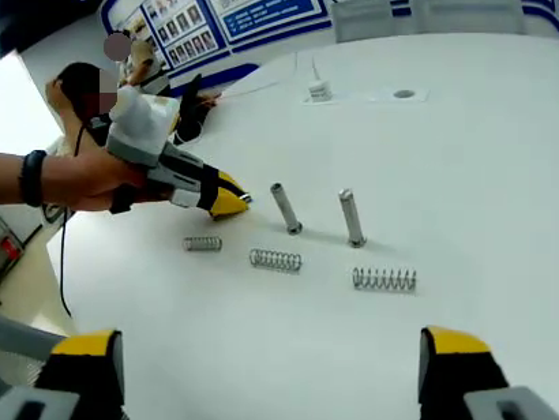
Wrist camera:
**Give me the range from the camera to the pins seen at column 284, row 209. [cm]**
27.8

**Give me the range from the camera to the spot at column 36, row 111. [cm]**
287.2

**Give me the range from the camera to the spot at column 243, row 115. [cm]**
66.0

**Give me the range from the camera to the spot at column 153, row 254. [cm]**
36.1

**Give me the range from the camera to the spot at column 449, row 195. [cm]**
25.2

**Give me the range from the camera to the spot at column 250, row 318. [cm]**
23.6

